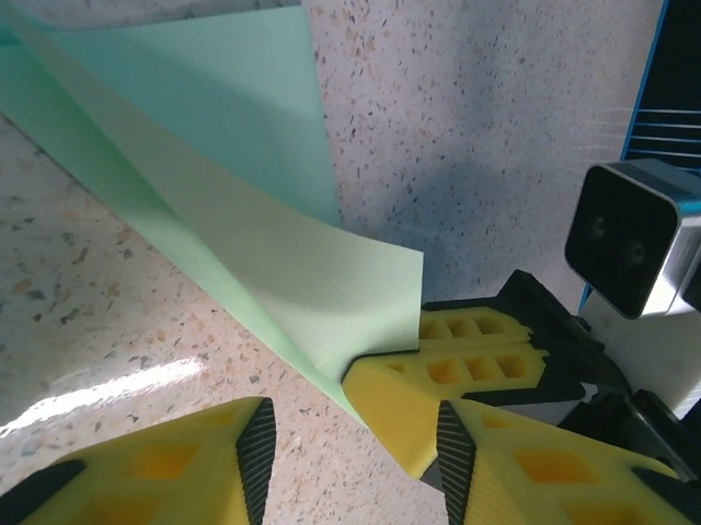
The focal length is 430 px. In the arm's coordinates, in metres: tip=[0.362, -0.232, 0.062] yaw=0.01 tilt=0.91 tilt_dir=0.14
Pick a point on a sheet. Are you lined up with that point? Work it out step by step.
Sheet: at (253, 209)
Going straight down, the gripper lands at: (218, 340)
Offset right in the image ≈ 0.007 m
Offset up in the image ≈ 0.039 m
Image right, in the arm's axes = (cos(yaw), sin(yaw)) = (cos(0.01), sin(0.01)) = (1.000, 0.010)
Image up, in the arm's axes = (-sin(yaw), cos(yaw)) = (-0.010, 1.000)
Move = offset right × image right + offset up × image up = 0.007 × (1.000, 0.010) + 0.039 × (-0.010, 1.000) = (0.007, 0.039) m
New position = tip + move = (0.362, -0.232) + (0.007, 0.039) = (0.369, -0.193) m
Distance to move = √(0.007² + 0.039²) = 0.040 m
Lined up (within 0.02 m)? 0.040 ≥ 0.02, so no
